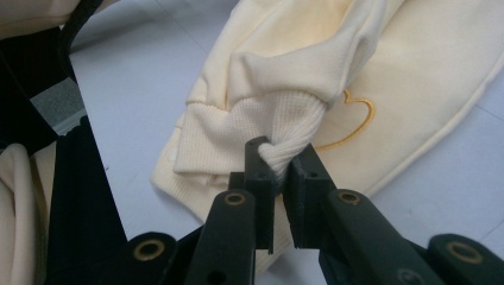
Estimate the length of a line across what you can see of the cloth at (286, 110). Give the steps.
Actual size: about 15.1 cm
Endpoints: (187, 110), (467, 110)
Apparent size = 467 - 187 = 280 px
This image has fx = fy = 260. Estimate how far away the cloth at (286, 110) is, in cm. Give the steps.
Distance from the camera = focal length * actual size / apparent size = 260 * 15.1 / 280 = 14.0 cm
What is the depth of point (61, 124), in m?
1.16
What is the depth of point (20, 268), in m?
0.21
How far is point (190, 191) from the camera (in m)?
0.14
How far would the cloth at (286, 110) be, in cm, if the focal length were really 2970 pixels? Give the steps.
Distance from the camera = focal length * actual size / apparent size = 2970 * 15.1 / 280 = 160.2 cm
